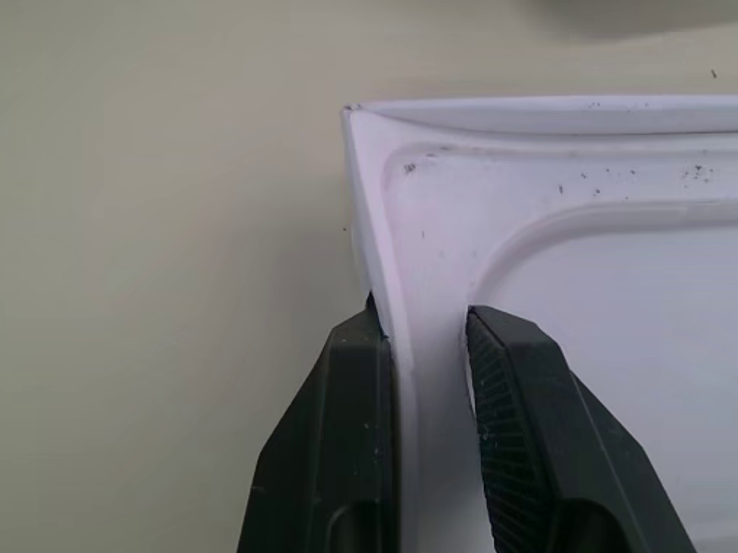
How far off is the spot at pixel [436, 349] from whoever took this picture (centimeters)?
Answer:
9.1 centimeters or so.
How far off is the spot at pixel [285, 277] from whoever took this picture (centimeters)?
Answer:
It's roughly 11.4 centimeters from the lens.
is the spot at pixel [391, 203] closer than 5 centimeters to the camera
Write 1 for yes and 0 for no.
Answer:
0
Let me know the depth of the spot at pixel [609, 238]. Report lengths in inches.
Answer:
It's 4.3 inches away.
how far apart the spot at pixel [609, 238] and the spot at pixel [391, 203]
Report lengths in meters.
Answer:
0.045 meters or so.
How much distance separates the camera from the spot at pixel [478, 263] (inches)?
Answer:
It's roughly 3.9 inches from the lens.
